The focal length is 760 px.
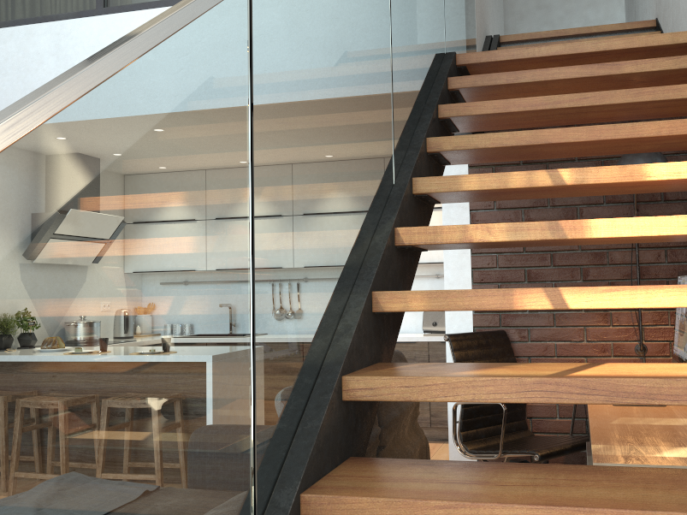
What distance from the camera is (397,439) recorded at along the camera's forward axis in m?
2.67

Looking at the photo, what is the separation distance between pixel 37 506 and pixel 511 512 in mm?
748

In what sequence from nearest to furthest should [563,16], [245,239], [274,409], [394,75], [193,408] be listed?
[193,408] → [245,239] → [274,409] → [394,75] → [563,16]

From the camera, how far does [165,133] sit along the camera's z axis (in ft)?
3.35

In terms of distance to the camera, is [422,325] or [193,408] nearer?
[193,408]

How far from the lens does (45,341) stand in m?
0.79

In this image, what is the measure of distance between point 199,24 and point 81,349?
0.53m

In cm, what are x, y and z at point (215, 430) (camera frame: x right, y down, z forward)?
(-19, 25, 113)

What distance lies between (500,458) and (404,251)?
2424 mm

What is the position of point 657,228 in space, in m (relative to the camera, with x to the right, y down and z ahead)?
(0.79, -0.07, 1.88)

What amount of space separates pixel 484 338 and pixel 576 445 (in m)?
0.74

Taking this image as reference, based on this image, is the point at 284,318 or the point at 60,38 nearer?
the point at 284,318

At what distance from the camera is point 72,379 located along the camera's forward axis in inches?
32.4

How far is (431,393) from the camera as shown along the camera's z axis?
1524mm

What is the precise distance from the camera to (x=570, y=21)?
8152mm

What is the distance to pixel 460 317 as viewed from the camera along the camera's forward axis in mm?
4306

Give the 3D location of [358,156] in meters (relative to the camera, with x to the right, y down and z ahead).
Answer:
(0.04, -0.26, 1.91)

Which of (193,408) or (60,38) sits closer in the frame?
(193,408)

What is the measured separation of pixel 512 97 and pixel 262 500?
2.37m

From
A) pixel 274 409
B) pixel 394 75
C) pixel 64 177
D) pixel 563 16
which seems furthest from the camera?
pixel 563 16

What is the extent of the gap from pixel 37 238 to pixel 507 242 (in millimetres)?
1459

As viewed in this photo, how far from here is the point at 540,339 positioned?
4172 millimetres

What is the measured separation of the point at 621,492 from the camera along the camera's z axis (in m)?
1.27
